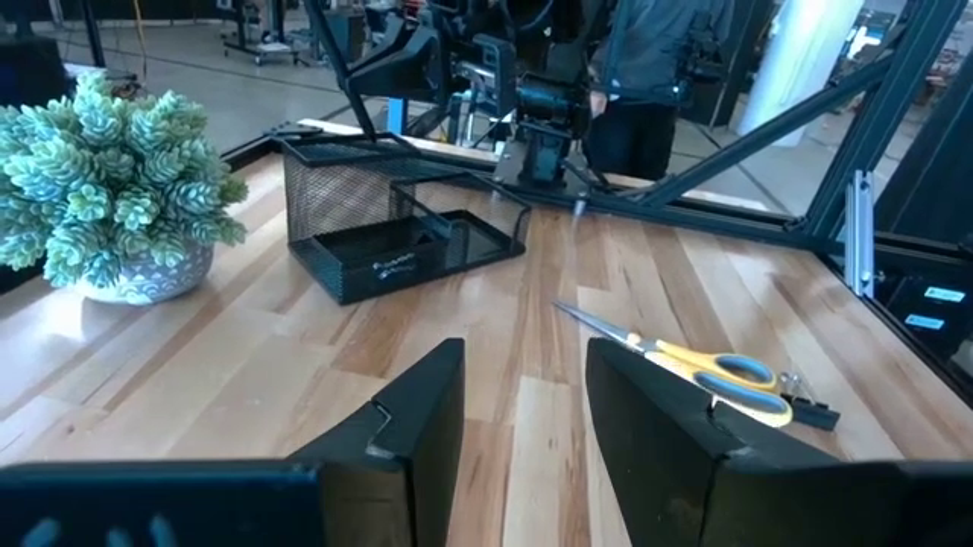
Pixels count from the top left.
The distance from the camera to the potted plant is 28.8 cm.
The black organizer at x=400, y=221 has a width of 12.8 cm.
